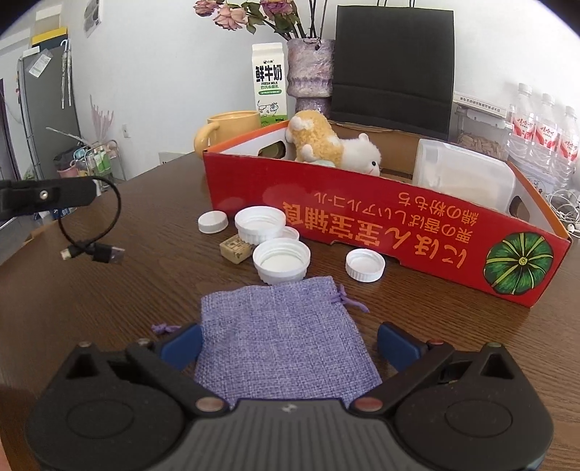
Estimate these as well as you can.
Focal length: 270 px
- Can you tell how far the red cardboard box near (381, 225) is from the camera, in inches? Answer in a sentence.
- It's roughly 7.6 inches from the lens.
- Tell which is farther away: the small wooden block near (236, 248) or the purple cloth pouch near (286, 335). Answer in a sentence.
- The small wooden block is the more distant one.
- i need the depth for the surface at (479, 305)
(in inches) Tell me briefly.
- 6.7 inches or so.
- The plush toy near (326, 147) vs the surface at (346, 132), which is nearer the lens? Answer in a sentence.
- It looks like the plush toy near (326, 147) is nearer.
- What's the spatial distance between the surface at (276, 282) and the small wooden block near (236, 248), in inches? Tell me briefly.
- Straight line: 1.8 inches.
